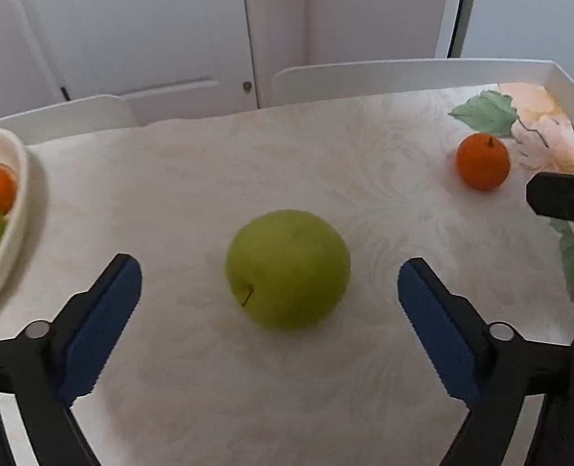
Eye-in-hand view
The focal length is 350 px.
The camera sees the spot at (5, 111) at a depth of 0.78 meters.
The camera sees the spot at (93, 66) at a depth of 0.98 meters.
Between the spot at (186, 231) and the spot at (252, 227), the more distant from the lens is the spot at (186, 231).
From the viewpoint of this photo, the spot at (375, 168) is 0.21 meters away.
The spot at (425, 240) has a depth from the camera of 0.19 meters.
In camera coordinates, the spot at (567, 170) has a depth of 0.20 meters.
